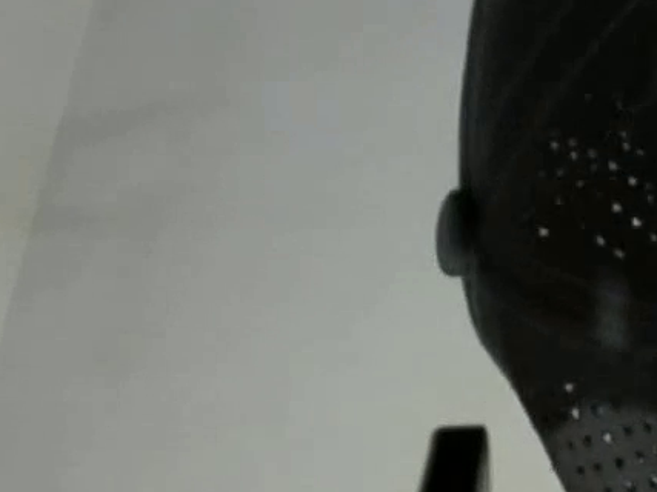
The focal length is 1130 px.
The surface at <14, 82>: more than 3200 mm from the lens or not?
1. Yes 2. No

2. No

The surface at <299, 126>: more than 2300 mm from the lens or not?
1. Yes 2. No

2. No

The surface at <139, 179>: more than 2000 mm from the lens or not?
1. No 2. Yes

1. No

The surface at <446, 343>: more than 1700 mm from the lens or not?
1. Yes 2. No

2. No

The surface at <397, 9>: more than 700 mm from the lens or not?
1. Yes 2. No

1. Yes

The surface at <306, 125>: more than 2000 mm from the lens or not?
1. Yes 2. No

2. No

